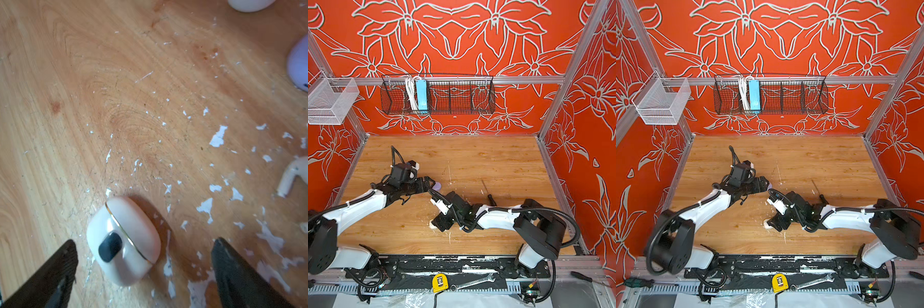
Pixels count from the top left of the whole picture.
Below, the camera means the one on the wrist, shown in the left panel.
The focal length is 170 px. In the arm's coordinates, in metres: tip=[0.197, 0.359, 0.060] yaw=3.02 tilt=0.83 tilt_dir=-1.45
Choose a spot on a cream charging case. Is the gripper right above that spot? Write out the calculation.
Cream charging case: at (123, 243)
Where the gripper would land: (153, 240)
Gap right in the image ≈ -0.020 m
Gap up in the image ≈ -0.001 m
Image right, in the arm's axes = (cos(yaw), sin(yaw)) = (cos(3.02), sin(3.02)) = (-0.993, 0.121)
Image up, in the arm's axes = (-sin(yaw), cos(yaw)) = (-0.121, -0.993)
Move = gap right × image right + gap up × image up = -0.020 × (-0.993, 0.121) + (-0.001) × (-0.121, -0.993) = (0.020, -0.001) m
Target = tip + move = (0.197, 0.359) + (0.020, -0.001) = (0.217, 0.358) m
Distance to move = √(0.020² + (-0.001)²) = 0.02002 m
Lined up (within 0.02 m)? 0.02002 ≥ 0.02, so no
